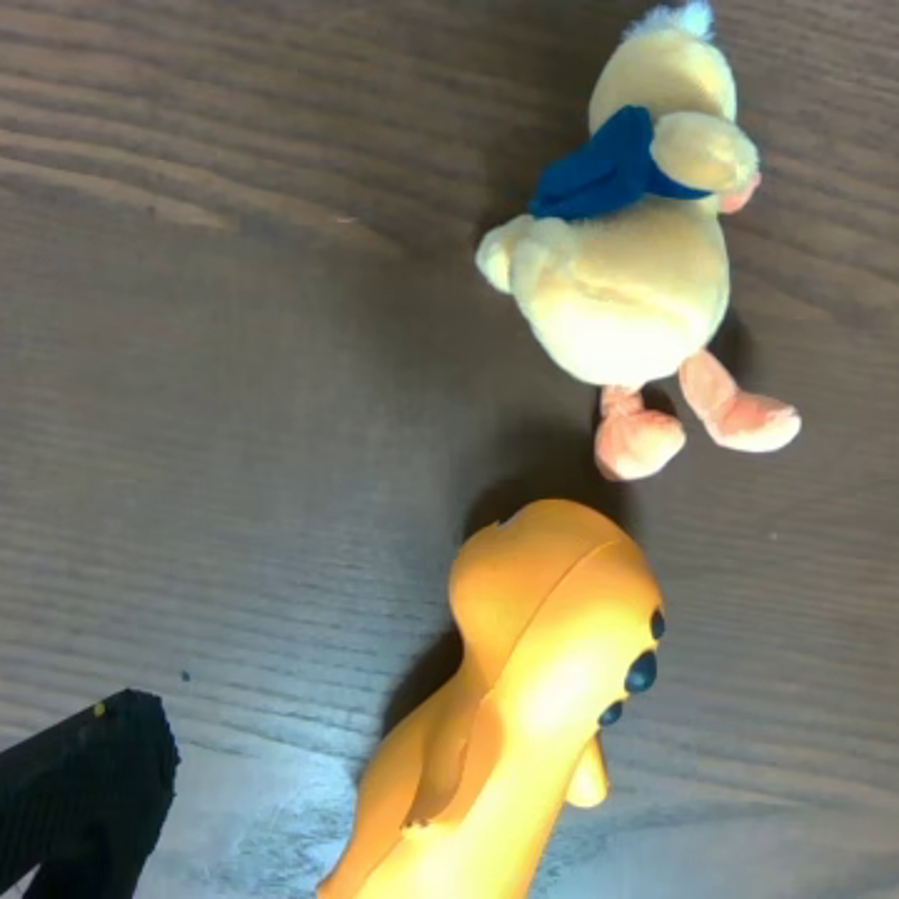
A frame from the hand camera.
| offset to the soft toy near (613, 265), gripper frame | right: 21 millimetres, up: 17 millimetres, forward: 165 millimetres |
